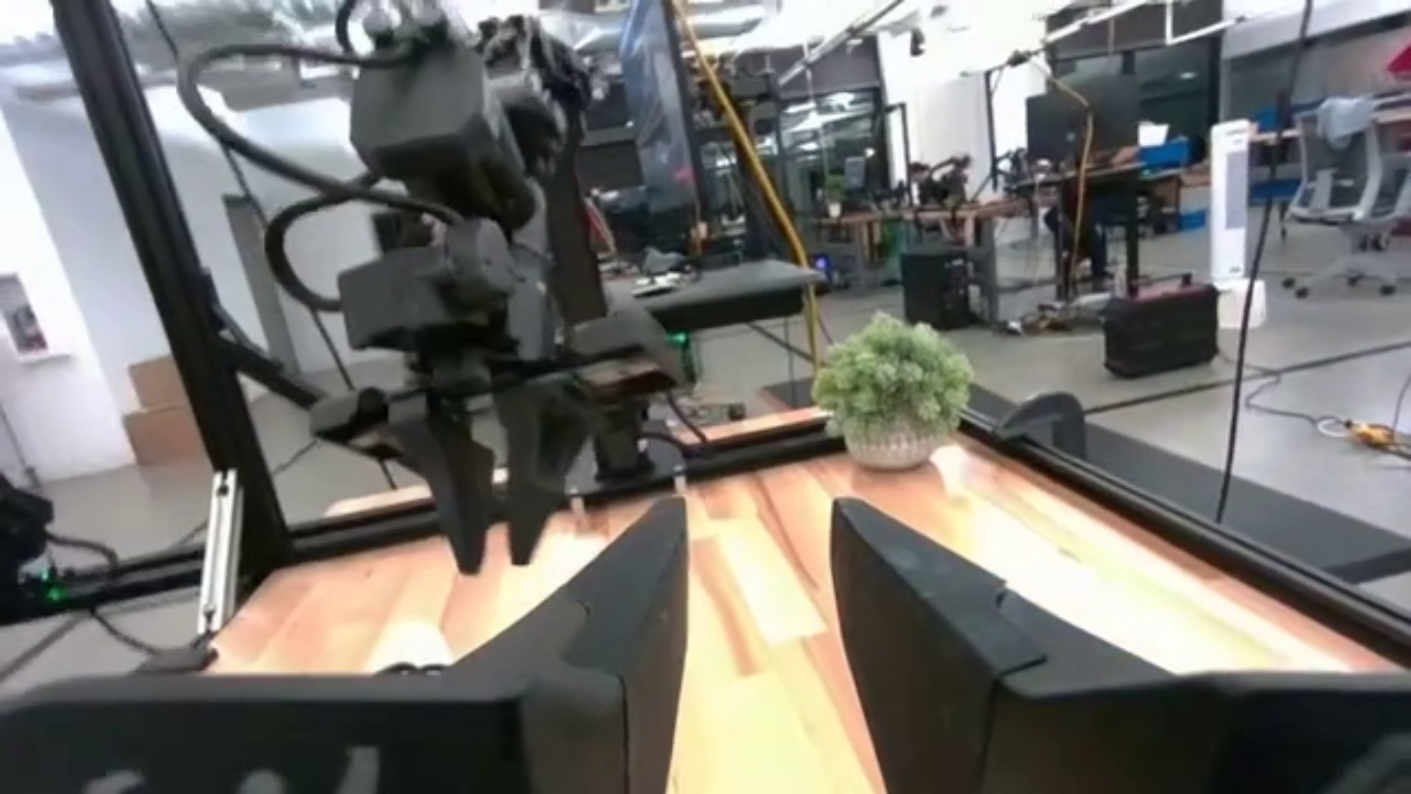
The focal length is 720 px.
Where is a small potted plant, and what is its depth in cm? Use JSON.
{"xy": [894, 378], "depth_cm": 63.5}
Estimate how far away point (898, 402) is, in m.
0.641
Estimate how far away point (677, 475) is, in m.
0.732
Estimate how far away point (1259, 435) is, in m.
2.519
